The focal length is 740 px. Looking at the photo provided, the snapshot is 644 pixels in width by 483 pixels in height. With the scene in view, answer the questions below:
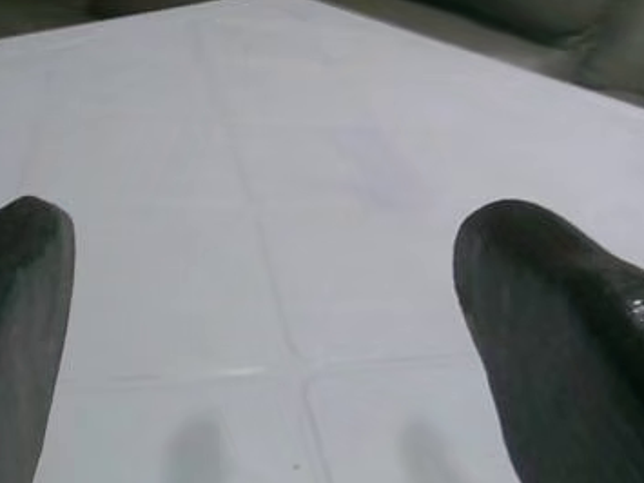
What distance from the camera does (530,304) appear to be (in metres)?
0.09

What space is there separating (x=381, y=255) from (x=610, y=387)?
28.3cm

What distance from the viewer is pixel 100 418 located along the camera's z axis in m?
0.22

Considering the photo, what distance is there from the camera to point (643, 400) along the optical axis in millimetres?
68

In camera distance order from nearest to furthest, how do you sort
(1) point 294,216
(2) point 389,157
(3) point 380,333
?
1. (3) point 380,333
2. (1) point 294,216
3. (2) point 389,157

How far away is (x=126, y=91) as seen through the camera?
444mm

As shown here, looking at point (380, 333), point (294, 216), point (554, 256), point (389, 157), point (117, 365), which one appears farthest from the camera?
point (389, 157)

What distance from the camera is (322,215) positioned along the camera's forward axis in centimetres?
37.2

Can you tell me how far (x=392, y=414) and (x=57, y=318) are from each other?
7.42 inches

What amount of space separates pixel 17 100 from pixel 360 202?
7.84 inches

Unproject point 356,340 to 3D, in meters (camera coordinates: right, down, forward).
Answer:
(0.012, 0.038, 0.292)

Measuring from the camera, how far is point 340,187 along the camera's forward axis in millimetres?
405

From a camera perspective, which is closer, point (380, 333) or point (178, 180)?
point (380, 333)

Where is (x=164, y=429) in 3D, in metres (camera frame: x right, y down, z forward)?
(-0.049, 0.058, 0.227)

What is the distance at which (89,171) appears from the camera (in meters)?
0.35

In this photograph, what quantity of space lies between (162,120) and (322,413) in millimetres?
230

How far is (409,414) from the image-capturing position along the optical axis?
26.5 cm

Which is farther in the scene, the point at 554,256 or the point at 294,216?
the point at 294,216

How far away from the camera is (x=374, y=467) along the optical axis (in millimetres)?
240

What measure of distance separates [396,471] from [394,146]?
0.27 m

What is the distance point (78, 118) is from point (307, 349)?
203 millimetres

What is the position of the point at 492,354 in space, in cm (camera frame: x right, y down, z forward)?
(2.1, 1.4, 10.0)
